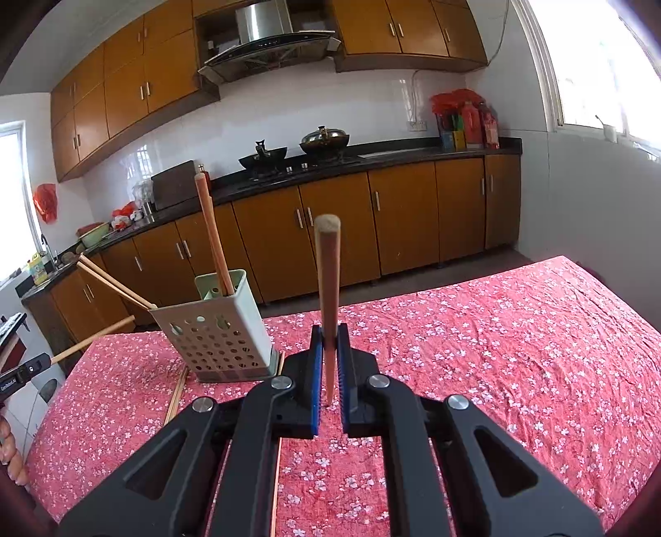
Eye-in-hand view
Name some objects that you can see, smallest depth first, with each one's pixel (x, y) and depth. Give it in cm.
1. red bottle: [490, 125], 123.0 cm
2. red bottle: [470, 115], 128.4 cm
3. black wok: [264, 159], 130.0 cm
4. black wok: [329, 148], 136.1 cm
5. red plastic bag: [442, 103], 143.4 cm
6. black gas stove: [293, 166], 145.2 cm
7. red plastic bag: [128, 209], 156.1 cm

